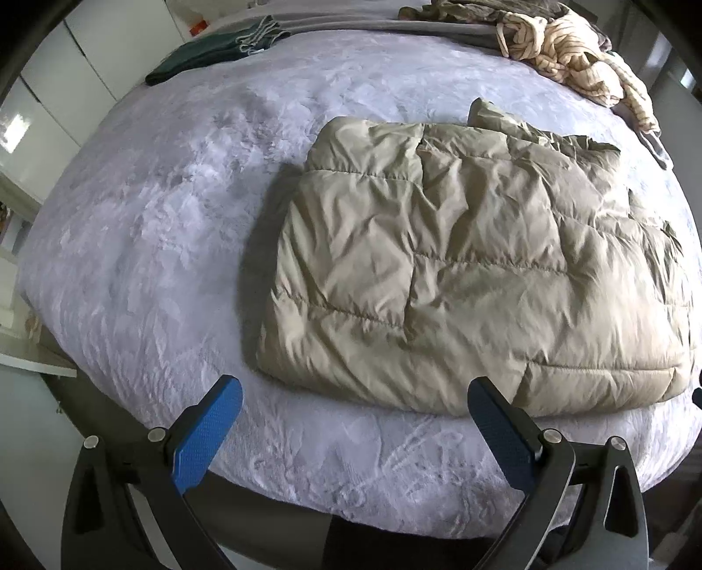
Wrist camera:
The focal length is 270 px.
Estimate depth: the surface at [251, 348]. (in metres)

0.198m

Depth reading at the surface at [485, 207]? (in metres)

0.167m

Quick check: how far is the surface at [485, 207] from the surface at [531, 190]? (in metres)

0.047m

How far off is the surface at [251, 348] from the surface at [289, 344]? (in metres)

0.051m

